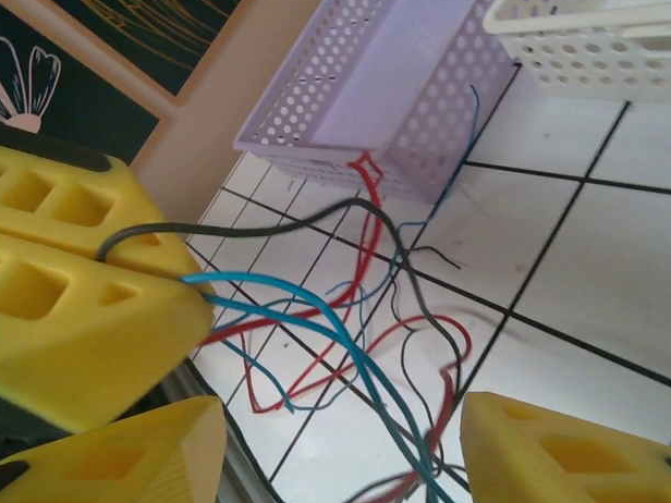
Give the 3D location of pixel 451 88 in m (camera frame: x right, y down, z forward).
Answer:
(0.086, -0.120, 0.319)

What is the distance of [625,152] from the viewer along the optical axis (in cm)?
26.7

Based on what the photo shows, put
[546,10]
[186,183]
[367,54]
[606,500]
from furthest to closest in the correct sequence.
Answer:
[186,183], [367,54], [546,10], [606,500]

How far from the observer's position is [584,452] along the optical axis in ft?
0.229

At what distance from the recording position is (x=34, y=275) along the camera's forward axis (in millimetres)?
80

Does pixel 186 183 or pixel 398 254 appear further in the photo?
pixel 186 183

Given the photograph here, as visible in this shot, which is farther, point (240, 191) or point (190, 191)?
point (190, 191)

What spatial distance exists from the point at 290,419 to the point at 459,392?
148mm

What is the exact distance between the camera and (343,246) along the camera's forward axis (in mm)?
405

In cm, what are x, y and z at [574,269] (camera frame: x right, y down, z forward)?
(14.2, 1.1, 25.5)

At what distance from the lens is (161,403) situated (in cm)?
47.3

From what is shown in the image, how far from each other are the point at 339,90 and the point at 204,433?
1.710 ft

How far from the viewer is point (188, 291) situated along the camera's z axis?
0.084 m

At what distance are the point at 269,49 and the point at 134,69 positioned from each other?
223 millimetres

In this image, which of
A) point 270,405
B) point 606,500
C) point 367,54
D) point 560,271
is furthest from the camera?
point 367,54

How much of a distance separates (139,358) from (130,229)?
0.085 feet

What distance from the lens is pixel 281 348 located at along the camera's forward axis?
394 mm

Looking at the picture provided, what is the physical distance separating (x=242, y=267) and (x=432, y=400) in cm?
30.2

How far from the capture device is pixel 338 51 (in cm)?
53.2

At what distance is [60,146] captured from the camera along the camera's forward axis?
0.100 m

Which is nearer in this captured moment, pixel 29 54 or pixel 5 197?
pixel 5 197

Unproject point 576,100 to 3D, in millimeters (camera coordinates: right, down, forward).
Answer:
(173, -108, 309)

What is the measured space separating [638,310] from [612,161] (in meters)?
0.101
